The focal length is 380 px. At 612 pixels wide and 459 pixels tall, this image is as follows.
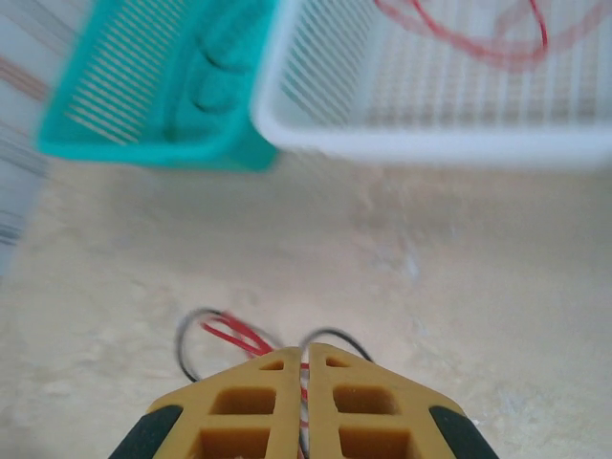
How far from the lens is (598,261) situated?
0.243 meters

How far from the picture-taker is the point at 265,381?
73 mm

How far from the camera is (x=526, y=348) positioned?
244 mm

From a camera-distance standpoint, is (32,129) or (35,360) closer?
(35,360)

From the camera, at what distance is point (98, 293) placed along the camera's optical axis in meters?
0.426

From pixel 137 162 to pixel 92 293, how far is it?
0.672ft

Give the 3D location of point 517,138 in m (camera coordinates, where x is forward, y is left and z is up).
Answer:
(0.187, -0.107, 0.044)

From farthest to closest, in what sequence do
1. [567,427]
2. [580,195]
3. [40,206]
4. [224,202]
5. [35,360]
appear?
1. [40,206]
2. [35,360]
3. [224,202]
4. [580,195]
5. [567,427]

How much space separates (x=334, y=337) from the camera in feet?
0.981

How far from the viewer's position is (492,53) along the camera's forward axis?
31.0 centimetres

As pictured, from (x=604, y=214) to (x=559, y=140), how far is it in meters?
0.111

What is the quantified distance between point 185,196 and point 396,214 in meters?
0.234

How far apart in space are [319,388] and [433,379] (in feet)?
0.734

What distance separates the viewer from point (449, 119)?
0.308 meters

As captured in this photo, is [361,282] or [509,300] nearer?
[509,300]

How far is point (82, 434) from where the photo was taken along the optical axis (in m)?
0.373

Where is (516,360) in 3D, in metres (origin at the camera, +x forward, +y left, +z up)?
(0.244, -0.139, -0.087)

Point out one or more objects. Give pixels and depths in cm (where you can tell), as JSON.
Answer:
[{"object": "black cable", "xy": [179, 350]}, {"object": "white basket", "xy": [430, 143], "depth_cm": 20.7}, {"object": "red cable", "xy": [234, 335]}]
